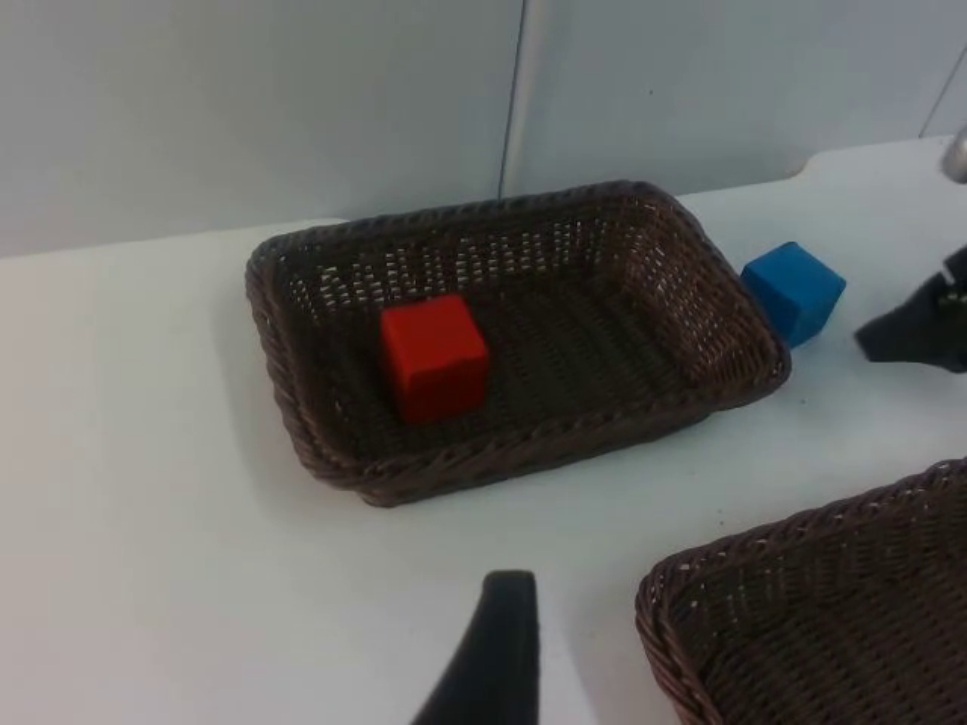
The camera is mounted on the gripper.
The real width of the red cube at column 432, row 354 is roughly 0.056 metres.
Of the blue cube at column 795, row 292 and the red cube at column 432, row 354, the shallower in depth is the red cube.
